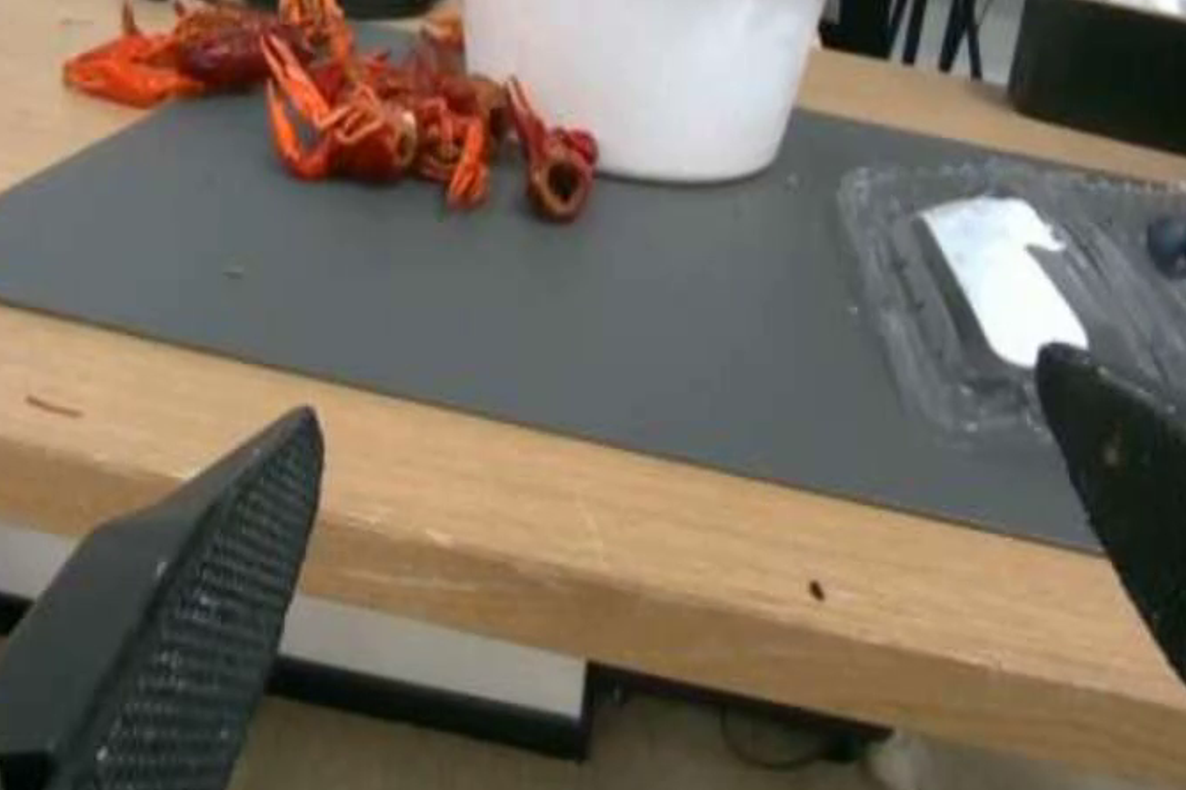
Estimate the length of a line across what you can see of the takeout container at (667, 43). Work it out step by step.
Actual size ≈ 18.1 cm
Opposite edges: (464, 2), (801, 71)
Size in pixels = sqrt((801 - 464)^2 + (71 - 2)^2) = 344 px
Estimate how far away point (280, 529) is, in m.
0.105
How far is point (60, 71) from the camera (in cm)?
46.8
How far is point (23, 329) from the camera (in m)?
0.276
